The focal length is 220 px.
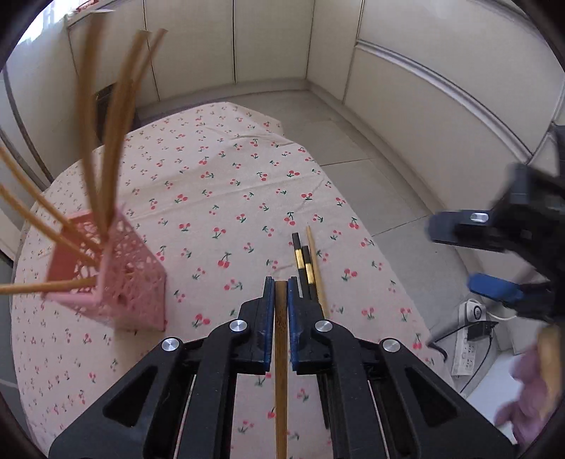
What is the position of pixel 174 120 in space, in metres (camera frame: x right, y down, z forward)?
(-0.216, -0.219, 0.357)

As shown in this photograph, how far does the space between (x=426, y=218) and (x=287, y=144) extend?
21.33 inches

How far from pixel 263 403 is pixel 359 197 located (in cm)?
59.8

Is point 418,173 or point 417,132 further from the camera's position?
point 418,173

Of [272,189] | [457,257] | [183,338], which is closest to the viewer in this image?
[183,338]

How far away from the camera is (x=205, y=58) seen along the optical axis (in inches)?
29.10

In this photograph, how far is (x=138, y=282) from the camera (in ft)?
0.460

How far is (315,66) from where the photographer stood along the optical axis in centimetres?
87.8

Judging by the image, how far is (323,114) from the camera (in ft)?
3.002

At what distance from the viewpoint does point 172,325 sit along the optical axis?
17.0 cm

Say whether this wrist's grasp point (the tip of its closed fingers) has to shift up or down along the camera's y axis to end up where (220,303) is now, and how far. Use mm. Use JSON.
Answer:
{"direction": "down", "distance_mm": 32}

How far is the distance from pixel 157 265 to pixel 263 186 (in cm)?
15.7

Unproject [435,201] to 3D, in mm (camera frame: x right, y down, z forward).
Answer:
(480, -90, 556)

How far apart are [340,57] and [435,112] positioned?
514 millimetres

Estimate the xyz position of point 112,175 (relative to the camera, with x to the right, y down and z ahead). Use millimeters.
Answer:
(-103, -33, 99)

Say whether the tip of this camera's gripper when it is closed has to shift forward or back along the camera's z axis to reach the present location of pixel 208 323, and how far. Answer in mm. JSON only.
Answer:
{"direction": "forward", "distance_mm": 44}

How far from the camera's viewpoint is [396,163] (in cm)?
69.2

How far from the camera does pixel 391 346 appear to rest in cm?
6.2

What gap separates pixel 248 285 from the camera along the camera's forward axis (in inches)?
7.81

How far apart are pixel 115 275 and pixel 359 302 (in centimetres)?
20.4

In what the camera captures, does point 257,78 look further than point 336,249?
Yes

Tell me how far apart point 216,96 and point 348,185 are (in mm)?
837

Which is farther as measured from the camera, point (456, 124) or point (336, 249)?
point (456, 124)

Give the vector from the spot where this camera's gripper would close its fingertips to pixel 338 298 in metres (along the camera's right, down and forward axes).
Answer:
(0.053, 0.029, 0.064)

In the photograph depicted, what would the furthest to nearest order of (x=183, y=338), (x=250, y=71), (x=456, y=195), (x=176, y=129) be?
1. (x=250, y=71)
2. (x=456, y=195)
3. (x=176, y=129)
4. (x=183, y=338)

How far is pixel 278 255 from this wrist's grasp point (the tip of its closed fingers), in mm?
88

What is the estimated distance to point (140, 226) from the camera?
0.742 ft
